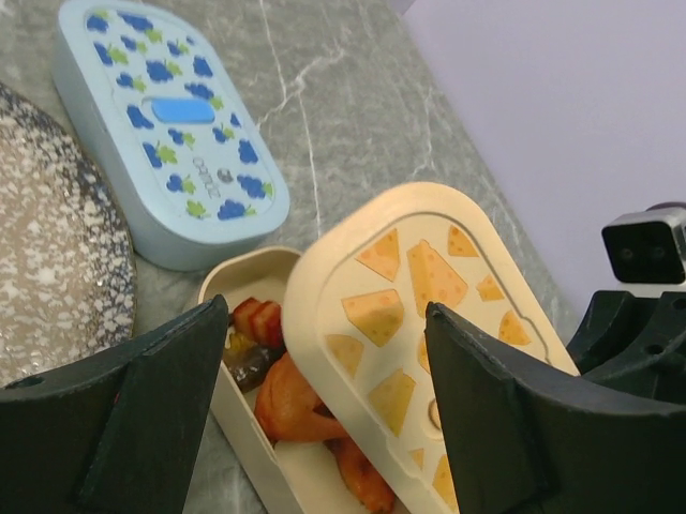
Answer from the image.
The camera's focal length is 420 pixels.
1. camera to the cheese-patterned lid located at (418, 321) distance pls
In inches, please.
6.7
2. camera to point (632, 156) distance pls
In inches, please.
23.9
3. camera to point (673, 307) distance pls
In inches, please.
8.4
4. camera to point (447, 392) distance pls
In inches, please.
4.7
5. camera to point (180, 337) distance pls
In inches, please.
4.3
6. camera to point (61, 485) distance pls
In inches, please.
2.6
